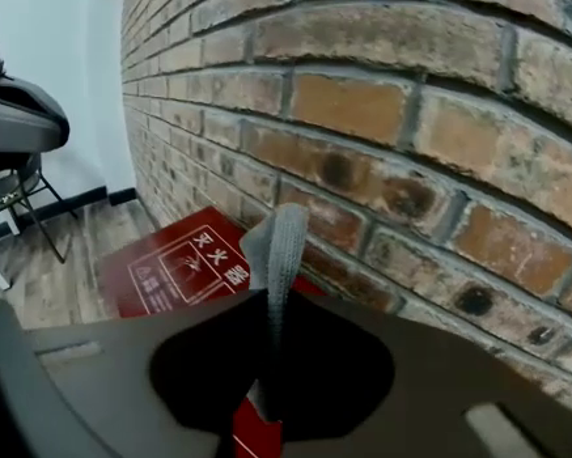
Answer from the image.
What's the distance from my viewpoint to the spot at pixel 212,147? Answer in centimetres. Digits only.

30.3

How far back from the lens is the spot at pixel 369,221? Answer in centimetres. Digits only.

17.8

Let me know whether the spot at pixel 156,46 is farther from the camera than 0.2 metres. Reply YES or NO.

YES

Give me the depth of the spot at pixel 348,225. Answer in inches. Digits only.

7.7

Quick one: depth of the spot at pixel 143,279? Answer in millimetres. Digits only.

211

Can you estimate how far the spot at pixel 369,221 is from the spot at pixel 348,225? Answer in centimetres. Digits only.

2.3

